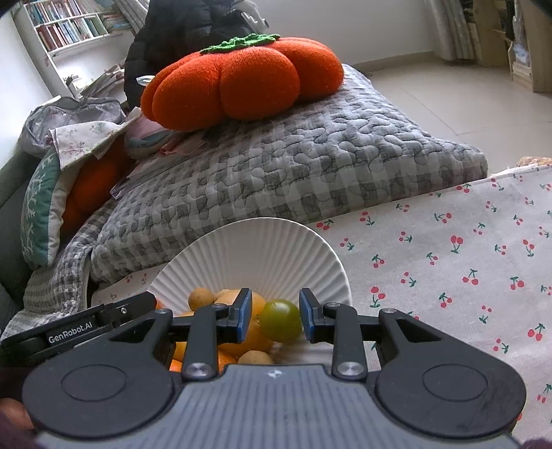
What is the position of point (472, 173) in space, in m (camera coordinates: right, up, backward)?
(0.214, 0.066, -0.210)

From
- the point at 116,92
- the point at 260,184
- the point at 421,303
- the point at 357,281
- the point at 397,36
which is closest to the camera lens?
the point at 421,303

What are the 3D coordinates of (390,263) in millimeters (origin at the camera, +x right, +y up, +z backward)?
(99, -24, -201)

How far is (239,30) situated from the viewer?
0.683m

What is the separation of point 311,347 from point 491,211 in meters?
0.208

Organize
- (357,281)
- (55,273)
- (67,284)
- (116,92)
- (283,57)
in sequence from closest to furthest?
1. (357,281)
2. (283,57)
3. (67,284)
4. (55,273)
5. (116,92)

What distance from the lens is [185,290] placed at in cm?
24.4

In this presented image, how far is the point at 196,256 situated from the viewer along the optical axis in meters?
0.257

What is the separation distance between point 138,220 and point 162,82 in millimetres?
215

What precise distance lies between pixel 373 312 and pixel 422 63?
226.0cm

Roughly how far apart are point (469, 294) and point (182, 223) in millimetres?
311

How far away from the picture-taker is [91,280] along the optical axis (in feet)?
1.258

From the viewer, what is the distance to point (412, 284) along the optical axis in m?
0.180

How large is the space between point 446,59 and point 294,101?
6.566ft

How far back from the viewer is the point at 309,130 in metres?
0.276

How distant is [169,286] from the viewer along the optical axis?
0.247 meters

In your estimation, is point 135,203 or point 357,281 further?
point 135,203

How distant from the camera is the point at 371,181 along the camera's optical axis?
237mm

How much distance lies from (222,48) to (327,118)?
234mm

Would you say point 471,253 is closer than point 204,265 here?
Yes

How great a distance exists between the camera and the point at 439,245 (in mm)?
189

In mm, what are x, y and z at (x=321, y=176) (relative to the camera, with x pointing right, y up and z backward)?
(48, 58, -251)
